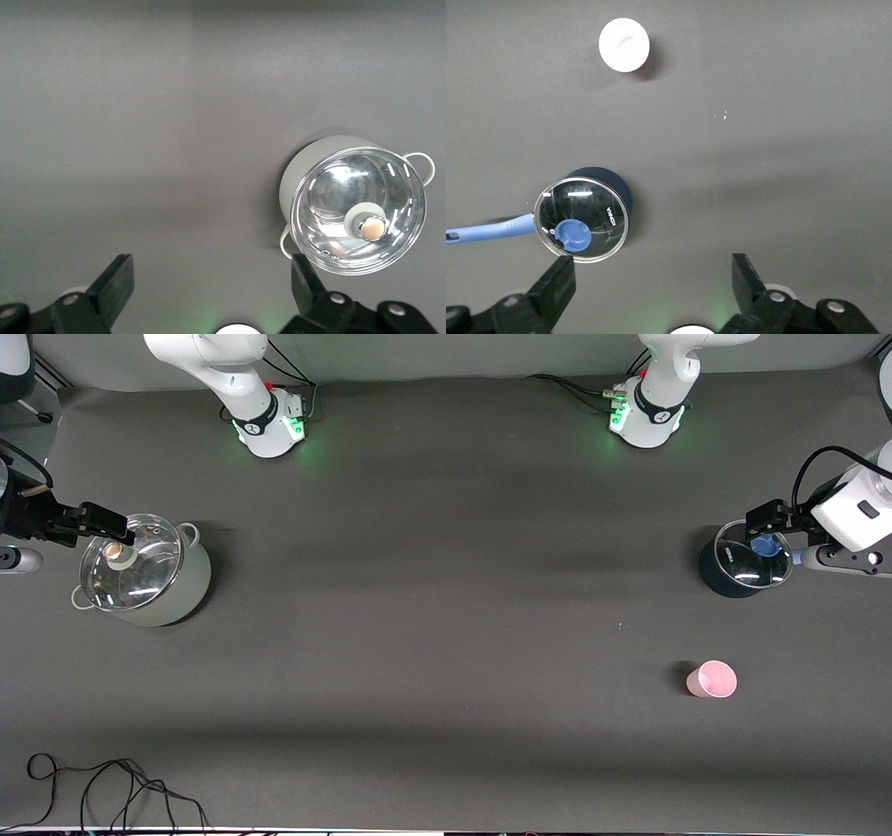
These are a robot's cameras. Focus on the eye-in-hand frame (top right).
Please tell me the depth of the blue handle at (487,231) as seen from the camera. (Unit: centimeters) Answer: 50.8 centimeters
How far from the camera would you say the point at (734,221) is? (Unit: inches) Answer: 22.7 inches
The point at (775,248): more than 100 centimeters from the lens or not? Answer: no
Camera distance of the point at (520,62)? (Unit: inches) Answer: 19.0 inches
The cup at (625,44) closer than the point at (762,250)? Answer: yes
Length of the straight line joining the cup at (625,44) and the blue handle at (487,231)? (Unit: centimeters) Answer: 42.7 centimeters
